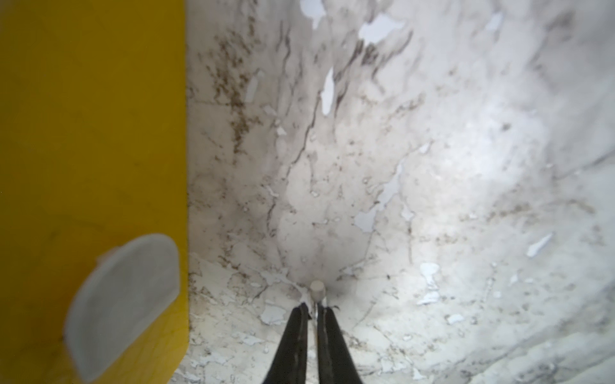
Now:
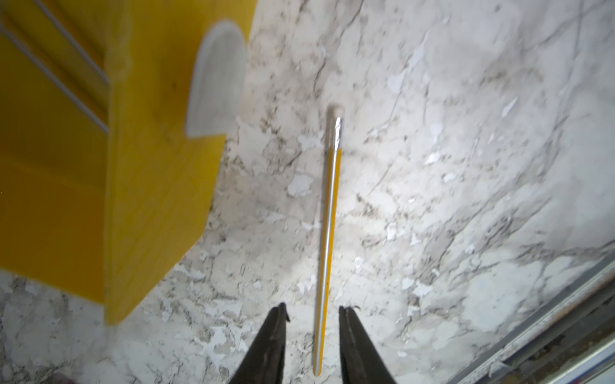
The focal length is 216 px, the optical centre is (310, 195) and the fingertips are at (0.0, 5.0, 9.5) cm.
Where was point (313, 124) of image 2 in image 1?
[274, 261]
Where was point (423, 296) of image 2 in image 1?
out of view
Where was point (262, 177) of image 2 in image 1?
[232, 306]
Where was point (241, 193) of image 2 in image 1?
[215, 318]
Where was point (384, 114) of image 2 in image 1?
[356, 253]
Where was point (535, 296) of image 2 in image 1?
out of view
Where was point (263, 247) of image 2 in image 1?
[247, 363]
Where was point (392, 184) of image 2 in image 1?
[380, 321]
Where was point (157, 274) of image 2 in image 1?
out of view
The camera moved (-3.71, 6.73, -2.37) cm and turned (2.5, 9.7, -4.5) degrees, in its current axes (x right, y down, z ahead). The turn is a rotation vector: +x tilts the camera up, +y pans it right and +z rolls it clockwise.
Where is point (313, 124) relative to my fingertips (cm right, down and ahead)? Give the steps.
Match in image 1: (274, 261)
Lens distortion: small
Without the rotation = (274, 261) rotated by (-2.5, -9.7, 4.5) degrees = (228, 270)
Disparity in y = 270 - 124 = 146 px
Pixels from centre = 270 - 195 = 75 px
Depth = (focal length · move down - pixels from centre · move ahead) / disparity = (216 · 6.73 - 75 · (-2.37)) / 146 = (1453.68 - (-177.75)) / 146 = 1631.43 / 146 = 11.2 cm
Right of the camera ≈ 0.2 cm
Down from the camera ≈ -3.5 cm
From the fingertips = (right, down, depth) - fingertips = (0.2, -3.5, 11.2) - (0.0, 5.0, 9.5) = (0.2, -8.5, 1.7) cm
Between the fingers? no
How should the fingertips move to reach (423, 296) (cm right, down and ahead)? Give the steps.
Match in image 1: out of view, so can't triangulate
Estimated depth ≈ 14.9 cm
Right of the camera ≈ 7.8 cm
Down from the camera ≈ 6.5 cm
From the fingertips = (right, down, depth) - fingertips = (7.8, 6.5, 14.9) - (0.0, 5.0, 9.5) = (7.8, 1.5, 5.4) cm
Between the fingers? no
